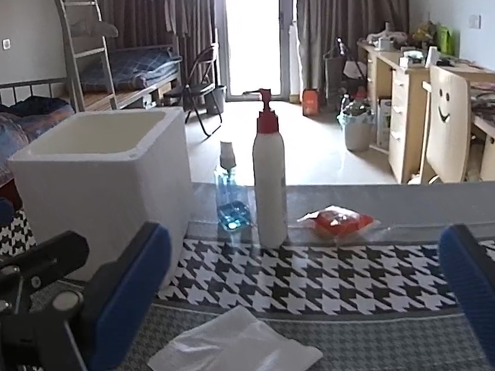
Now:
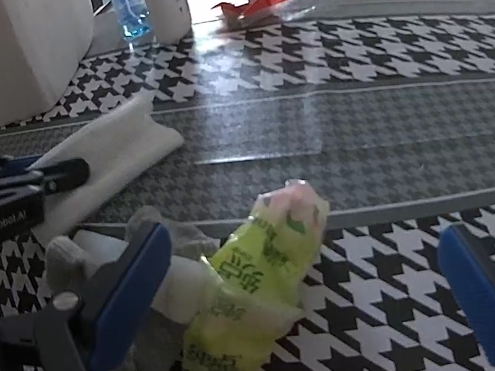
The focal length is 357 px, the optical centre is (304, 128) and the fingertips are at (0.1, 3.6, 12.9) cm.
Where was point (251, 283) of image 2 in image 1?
out of view
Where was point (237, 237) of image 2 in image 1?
out of view
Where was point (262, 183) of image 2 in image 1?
out of view
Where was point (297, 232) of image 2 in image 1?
out of view
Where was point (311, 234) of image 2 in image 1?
out of view
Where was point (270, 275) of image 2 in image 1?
out of view
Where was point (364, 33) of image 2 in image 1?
[430, 261]
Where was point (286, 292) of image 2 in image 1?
out of view
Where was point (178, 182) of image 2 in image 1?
out of view
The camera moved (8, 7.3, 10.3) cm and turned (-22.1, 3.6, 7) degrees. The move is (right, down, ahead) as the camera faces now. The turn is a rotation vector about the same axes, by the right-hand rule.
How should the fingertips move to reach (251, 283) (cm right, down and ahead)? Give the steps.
In image 1: out of view, so can't triangulate
Depth ≈ 11.3 cm
Right of the camera ≈ -1.8 cm
Down from the camera ≈ 5.3 cm
From the fingertips = (right, down, depth) − fingertips = (-1.8, 5.3, 11.3) − (0.1, 3.6, 12.9) = (-1.9, 1.7, -1.6) cm
Between the fingers? maybe
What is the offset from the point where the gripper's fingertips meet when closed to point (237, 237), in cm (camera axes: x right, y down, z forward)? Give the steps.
In image 1: out of view, so can't triangulate
Depth ≈ 12.3 cm
Right of the camera ≈ -2.4 cm
Down from the camera ≈ 3.9 cm
From the fingertips = (right, down, depth) − fingertips = (-2.4, 3.9, 12.3) − (0.1, 3.6, 12.9) = (-2.5, 0.3, -0.6) cm
Between the fingers? maybe
